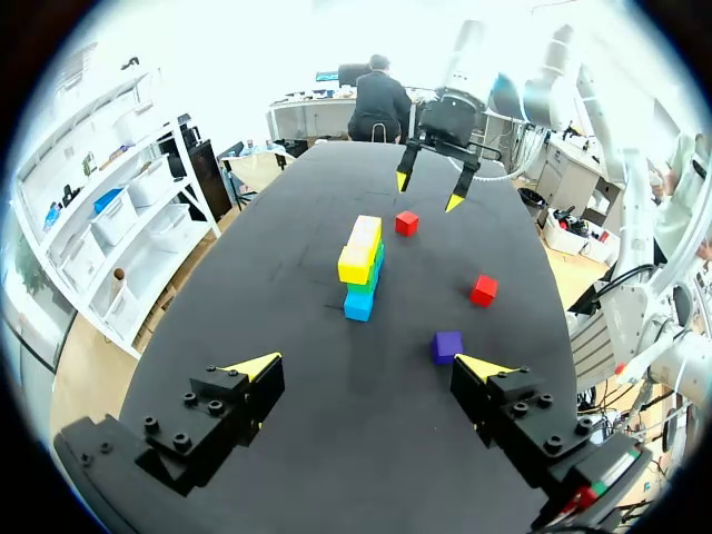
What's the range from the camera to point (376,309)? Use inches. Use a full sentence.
Measured from the camera, point (376,309) is 12.4 in away.

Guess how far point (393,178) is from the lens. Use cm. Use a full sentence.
Measured from the camera, point (393,178) is 56.1 cm away.

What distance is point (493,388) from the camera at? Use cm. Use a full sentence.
Measured from the camera, point (493,388) is 6.7 cm away.

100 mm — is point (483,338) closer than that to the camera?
no

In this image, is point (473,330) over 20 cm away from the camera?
yes

